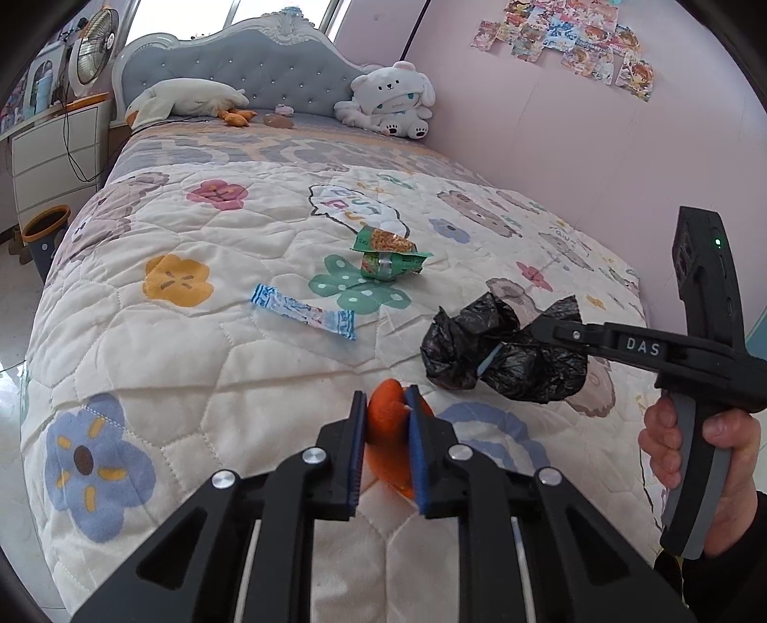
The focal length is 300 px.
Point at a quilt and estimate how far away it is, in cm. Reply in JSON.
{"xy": [192, 364], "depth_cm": 14.3}
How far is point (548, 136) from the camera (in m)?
1.23
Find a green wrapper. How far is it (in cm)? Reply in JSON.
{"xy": [389, 257], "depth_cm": 28.0}
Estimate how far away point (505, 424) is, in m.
0.20
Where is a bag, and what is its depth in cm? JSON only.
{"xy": [499, 355], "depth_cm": 19.3}
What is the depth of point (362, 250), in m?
0.28
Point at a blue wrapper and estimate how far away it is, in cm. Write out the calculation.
Location: (305, 312)
Edges: (254, 291), (354, 327)
Apparent size = sqrt((354 - 254)^2 + (327 - 291)^2) = 106 px
Actual size: about 8.0 cm
Distance = focal length * actual size / apparent size = 300 * 8.0 / 106 = 22.6 cm
